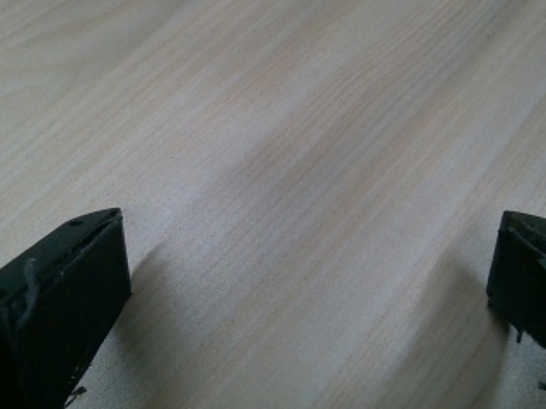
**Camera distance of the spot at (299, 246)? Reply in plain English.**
The spot at (299, 246) sits 10.7cm from the camera.

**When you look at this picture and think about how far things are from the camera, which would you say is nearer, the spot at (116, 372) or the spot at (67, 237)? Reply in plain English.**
Comparing how far the spot at (116, 372) and the spot at (67, 237) are from the camera, the nearer is the spot at (67, 237).

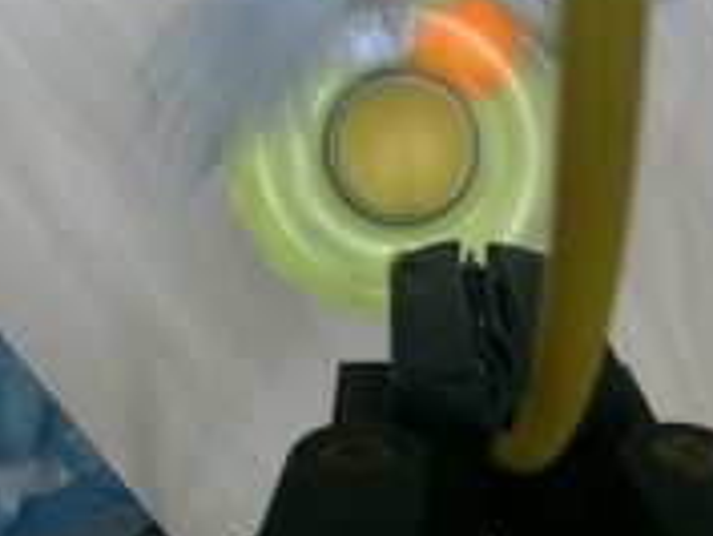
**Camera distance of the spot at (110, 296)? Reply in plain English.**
The spot at (110, 296) sits 35.6cm from the camera.

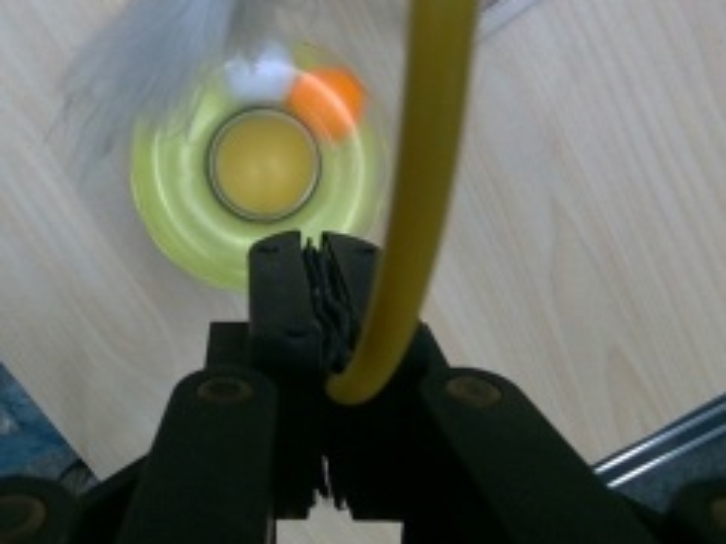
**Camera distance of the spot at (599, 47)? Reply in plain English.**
The spot at (599, 47) sits 30.2cm from the camera.

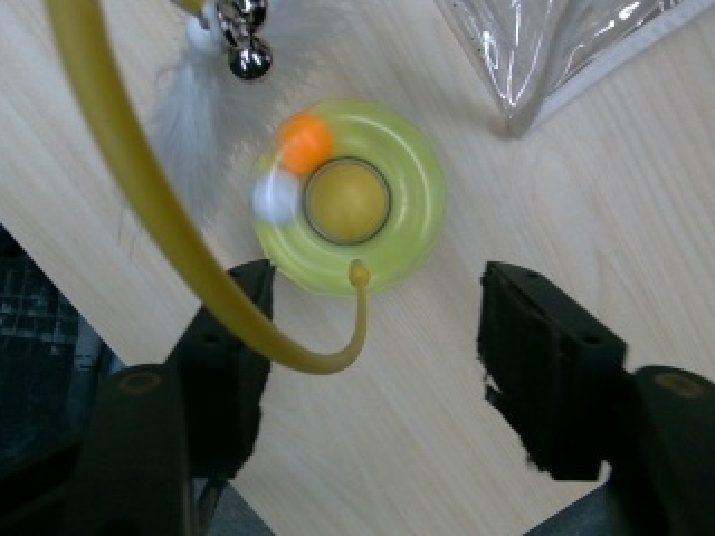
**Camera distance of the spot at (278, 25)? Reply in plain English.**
The spot at (278, 25) sits 23.8cm from the camera.

